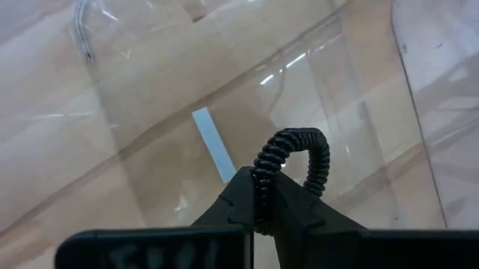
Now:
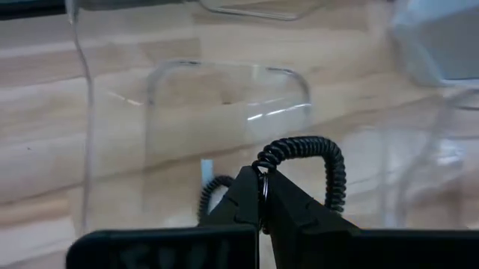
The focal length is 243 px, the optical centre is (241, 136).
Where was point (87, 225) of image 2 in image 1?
hidden
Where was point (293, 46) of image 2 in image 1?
out of view
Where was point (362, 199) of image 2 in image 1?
[453, 91]
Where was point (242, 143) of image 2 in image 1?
[242, 69]
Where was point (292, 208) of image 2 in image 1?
on the gripper
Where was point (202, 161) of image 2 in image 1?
[194, 114]
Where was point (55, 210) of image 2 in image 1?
[28, 245]
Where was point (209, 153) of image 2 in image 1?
[201, 100]
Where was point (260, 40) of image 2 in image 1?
out of view
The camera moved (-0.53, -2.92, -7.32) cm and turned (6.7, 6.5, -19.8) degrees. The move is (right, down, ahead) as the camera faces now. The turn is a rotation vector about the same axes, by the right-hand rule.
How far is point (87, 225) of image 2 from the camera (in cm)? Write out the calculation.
Match in image 1: hidden, so can't triangulate
Depth ≈ 19.3 cm
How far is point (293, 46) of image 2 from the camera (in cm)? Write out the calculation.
Match in image 1: out of view, so can't triangulate
Depth ≈ 22.9 cm
